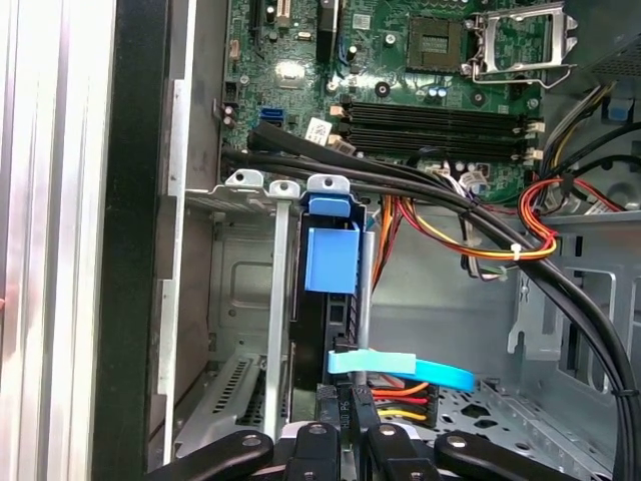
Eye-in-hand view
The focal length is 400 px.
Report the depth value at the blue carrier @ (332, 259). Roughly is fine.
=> 16 centimeters
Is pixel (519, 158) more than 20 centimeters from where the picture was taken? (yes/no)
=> Yes
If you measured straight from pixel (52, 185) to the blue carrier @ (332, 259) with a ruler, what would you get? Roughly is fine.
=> 27 centimeters
